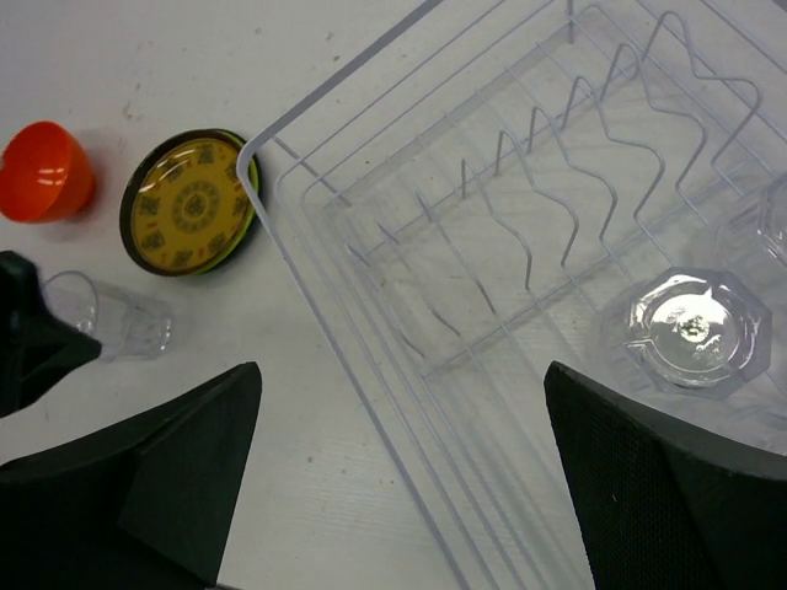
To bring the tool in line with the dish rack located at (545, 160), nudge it right.
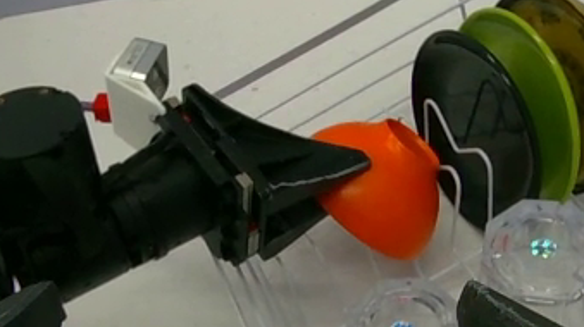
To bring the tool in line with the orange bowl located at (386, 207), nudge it right.
